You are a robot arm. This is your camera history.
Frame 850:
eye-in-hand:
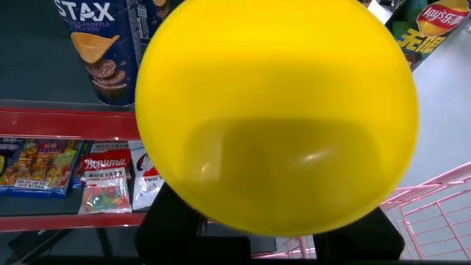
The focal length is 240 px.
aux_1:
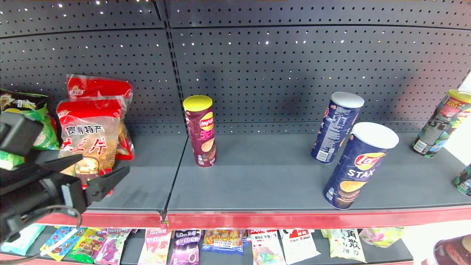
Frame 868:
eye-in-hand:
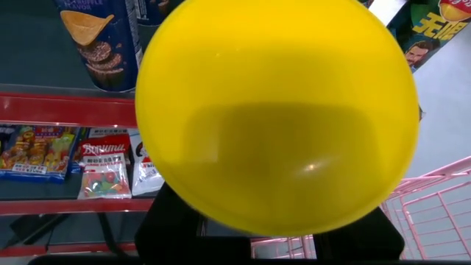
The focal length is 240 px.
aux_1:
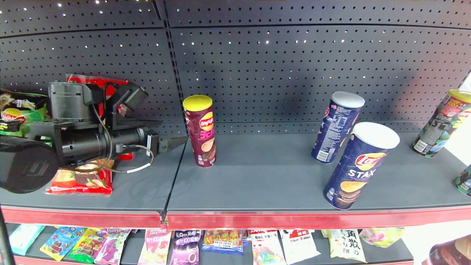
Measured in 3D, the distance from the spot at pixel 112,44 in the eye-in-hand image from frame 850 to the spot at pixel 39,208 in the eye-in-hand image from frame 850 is 23.7 in.
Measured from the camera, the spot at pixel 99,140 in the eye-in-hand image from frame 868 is 26.5 in away.
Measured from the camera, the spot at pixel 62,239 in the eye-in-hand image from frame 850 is 37.1 in away.
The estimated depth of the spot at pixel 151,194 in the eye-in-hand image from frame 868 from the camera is 26.1 in.
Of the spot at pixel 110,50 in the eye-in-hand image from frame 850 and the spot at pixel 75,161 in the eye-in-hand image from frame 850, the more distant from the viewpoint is the spot at pixel 75,161 in the eye-in-hand image from frame 850.
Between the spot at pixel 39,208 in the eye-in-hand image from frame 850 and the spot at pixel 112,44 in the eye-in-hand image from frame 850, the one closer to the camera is the spot at pixel 112,44 in the eye-in-hand image from frame 850.
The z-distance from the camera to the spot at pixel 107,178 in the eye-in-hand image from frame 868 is 25.3 in.
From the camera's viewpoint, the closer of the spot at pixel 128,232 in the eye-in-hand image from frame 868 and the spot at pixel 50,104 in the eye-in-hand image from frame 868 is the spot at pixel 50,104 in the eye-in-hand image from frame 868.
